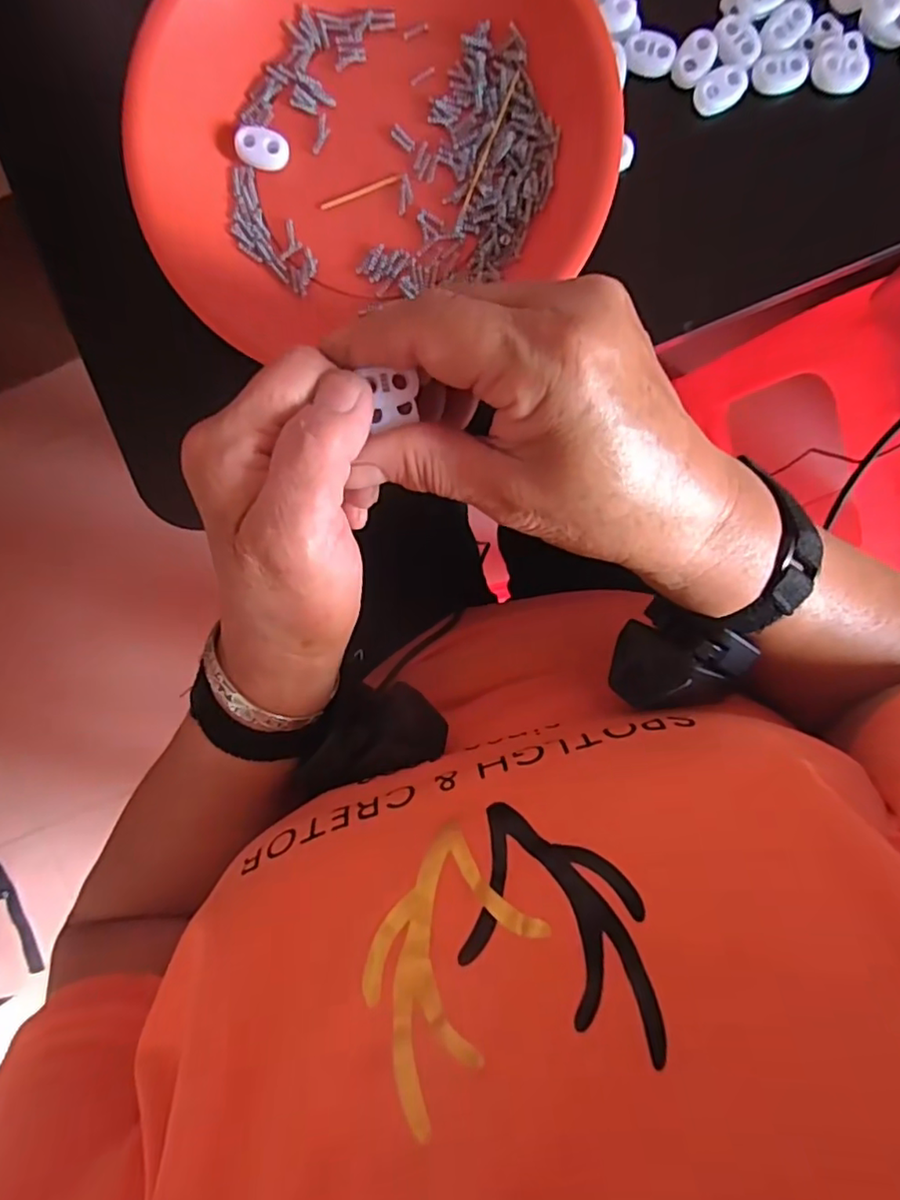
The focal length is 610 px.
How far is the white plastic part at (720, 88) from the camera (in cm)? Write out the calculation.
Endpoints: (695, 111), (746, 70)
Real span ≈ 2.8 cm
Apparent span = √((746 - 695)² + (111 - 70)²) = 65 px
Distance from the camera = focal length · real span / apparent span = 610 · 2.8 / 65 = 26.3 cm
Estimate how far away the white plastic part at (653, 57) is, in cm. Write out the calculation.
Endpoints: (624, 49), (677, 49)
Real span ≈ 2.2 cm
Apparent span = 677 - 624 = 53 px
Distance from the camera = focal length · real span / apparent span = 610 · 2.2 / 53 = 25.3 cm
